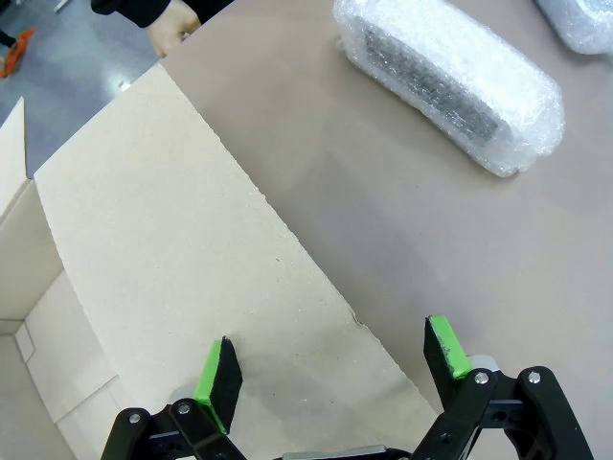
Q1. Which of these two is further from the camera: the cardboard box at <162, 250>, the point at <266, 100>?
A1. The point at <266, 100>

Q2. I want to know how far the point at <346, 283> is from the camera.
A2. 0.25 m

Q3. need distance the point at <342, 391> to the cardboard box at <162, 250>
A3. 0.10 m

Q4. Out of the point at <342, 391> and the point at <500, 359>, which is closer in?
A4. The point at <342, 391>

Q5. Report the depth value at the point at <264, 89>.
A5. 0.28 m

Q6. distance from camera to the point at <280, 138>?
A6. 0.27 m

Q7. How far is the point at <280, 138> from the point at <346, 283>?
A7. 0.12 m

